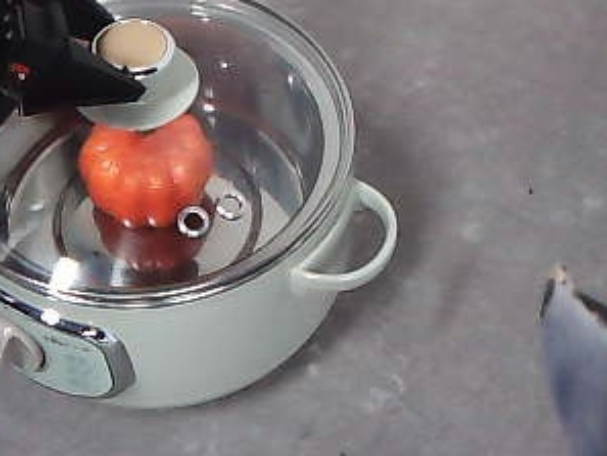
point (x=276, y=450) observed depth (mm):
554
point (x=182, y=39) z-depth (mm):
571
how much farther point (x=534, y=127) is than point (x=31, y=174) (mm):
118
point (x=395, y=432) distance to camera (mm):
566
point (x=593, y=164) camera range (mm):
688
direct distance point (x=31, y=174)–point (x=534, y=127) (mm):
371
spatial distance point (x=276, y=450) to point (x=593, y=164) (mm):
315
